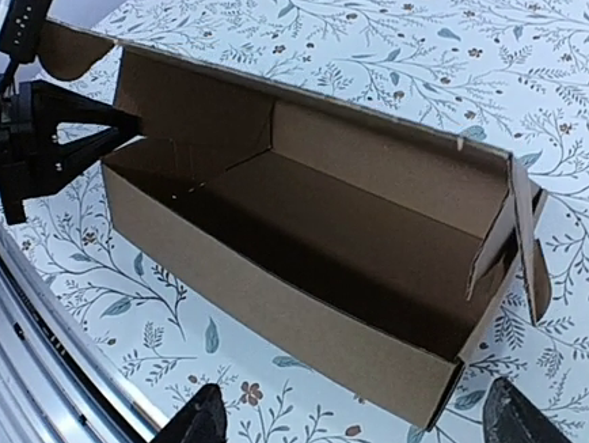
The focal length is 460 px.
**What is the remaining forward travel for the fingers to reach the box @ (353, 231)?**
I'd say 0.248 metres.

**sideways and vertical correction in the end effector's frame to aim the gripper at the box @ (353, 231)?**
Move the gripper 0.004 metres right and 0.112 metres down.

